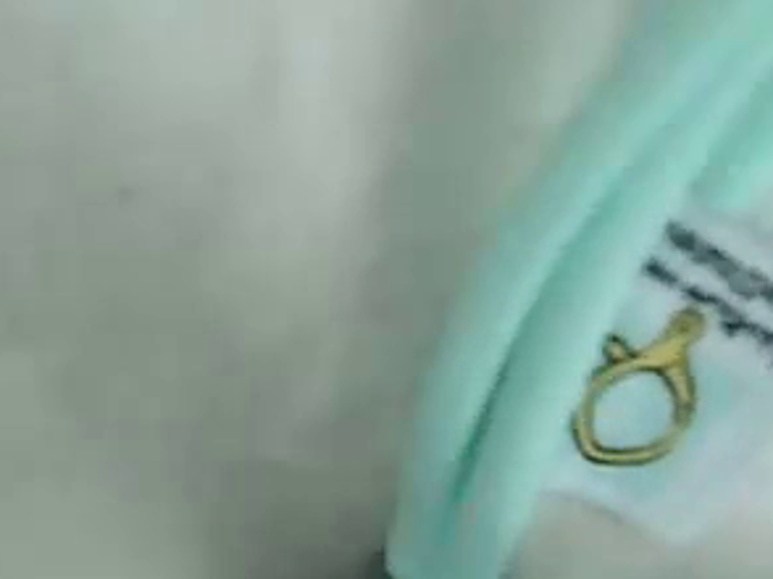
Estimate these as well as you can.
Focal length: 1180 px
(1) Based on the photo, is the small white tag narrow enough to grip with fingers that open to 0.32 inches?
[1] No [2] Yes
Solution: [1]
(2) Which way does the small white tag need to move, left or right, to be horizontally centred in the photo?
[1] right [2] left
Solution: [2]
